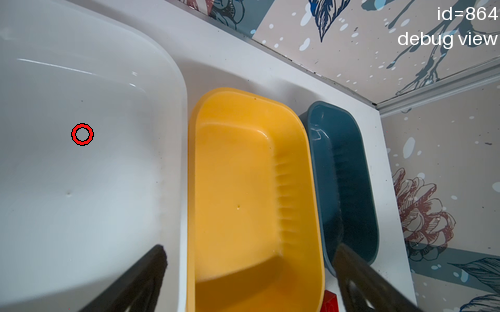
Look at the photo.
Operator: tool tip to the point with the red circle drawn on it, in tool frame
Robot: left 151 millimeters, up 29 millimeters, forward 90 millimeters
